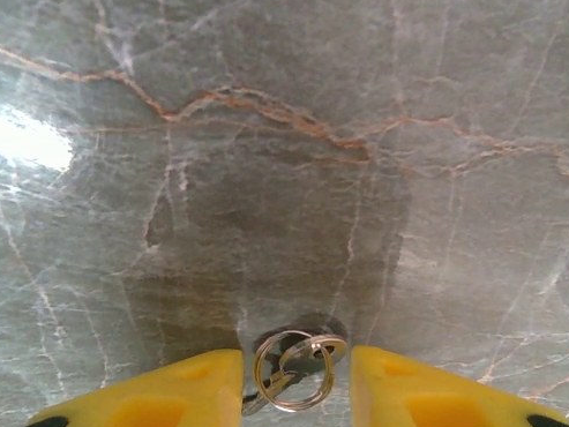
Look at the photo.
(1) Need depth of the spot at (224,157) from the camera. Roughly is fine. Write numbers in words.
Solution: seven centimetres
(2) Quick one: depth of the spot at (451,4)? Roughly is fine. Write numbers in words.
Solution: six centimetres
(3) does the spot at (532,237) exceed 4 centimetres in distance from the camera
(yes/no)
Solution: yes
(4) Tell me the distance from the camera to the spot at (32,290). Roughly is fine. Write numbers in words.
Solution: eight centimetres
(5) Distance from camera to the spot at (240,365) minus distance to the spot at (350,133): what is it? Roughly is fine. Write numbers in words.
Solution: two centimetres
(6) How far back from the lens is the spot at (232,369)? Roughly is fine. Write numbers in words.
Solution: eight centimetres
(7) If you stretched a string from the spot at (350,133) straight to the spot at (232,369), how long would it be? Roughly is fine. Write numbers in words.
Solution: five centimetres
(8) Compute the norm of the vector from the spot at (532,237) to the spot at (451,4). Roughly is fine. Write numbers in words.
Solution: five centimetres
